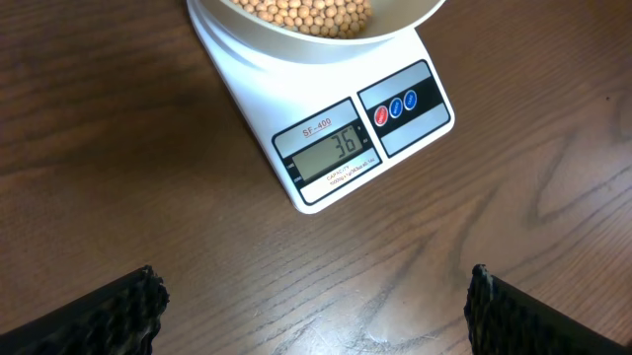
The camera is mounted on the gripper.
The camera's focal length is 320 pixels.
the scale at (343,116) in-plane gripper correction: 18 mm right, 10 mm up.
depth to the scale: 232 mm.
the display distance from lens: 231 mm.
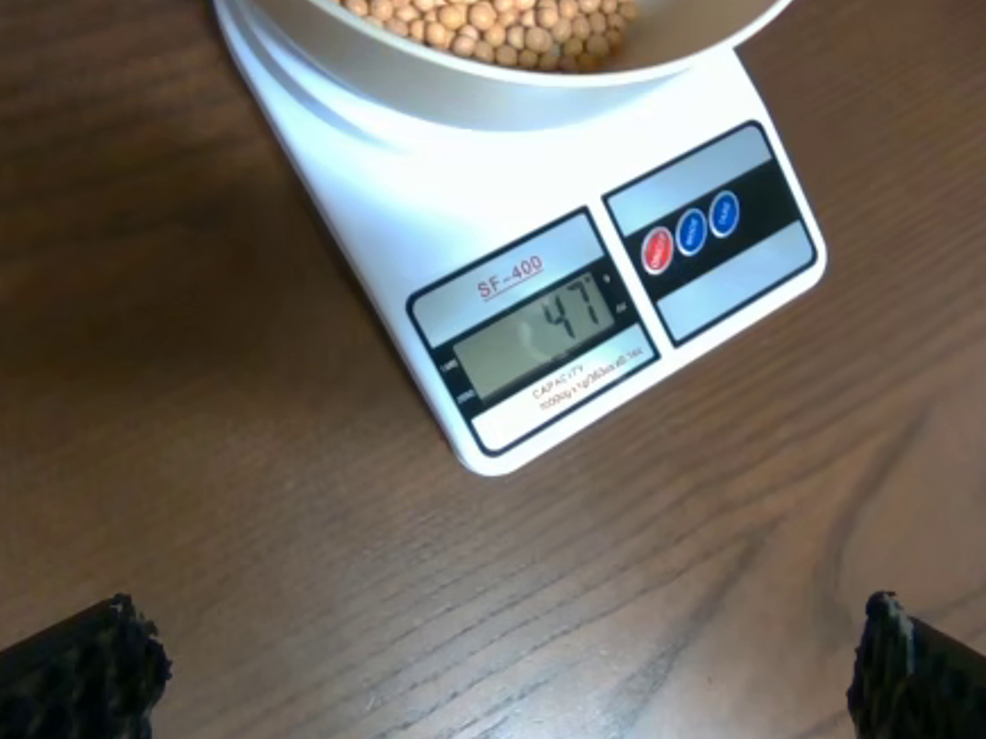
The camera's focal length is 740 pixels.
the scale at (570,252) in-plane gripper correction: 18 mm right, 10 mm up.
depth to the scale: 232 mm.
the display distance from lens: 231 mm.
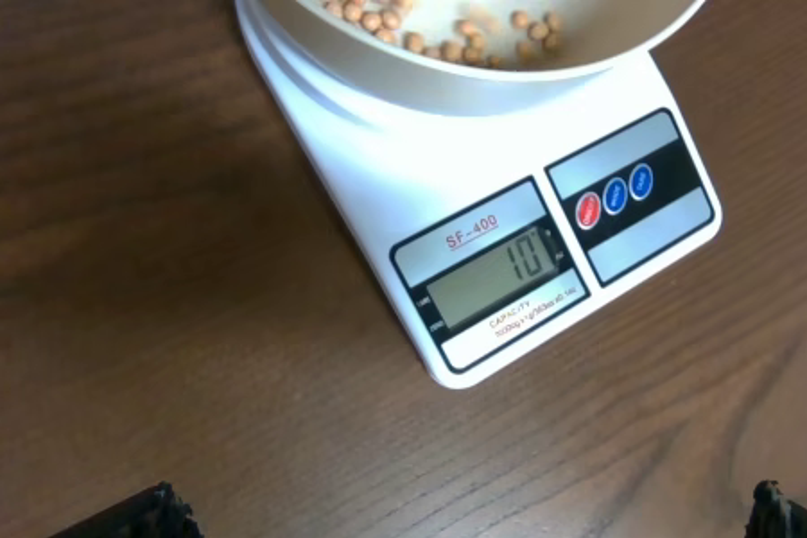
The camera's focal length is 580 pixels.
the scale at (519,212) in-plane gripper correction: 18 mm right, 10 mm up.
depth to the scale: 232 mm.
the display distance from lens: 231 mm.
